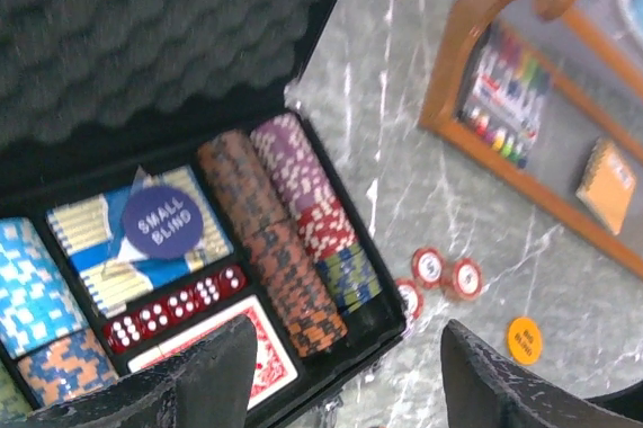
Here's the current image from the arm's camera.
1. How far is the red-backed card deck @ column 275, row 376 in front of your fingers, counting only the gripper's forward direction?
7.2 cm in the pointing direction.
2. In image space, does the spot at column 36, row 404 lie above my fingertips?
No.
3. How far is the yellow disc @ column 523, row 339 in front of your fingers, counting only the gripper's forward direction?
18.1 cm in the pointing direction.
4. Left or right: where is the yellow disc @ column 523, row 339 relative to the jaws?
Going by the photo, right.
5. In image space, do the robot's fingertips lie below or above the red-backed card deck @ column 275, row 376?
In the picture, the robot's fingertips are above the red-backed card deck @ column 275, row 376.
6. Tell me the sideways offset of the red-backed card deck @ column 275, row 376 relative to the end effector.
I'd say 5.8 cm to the left.
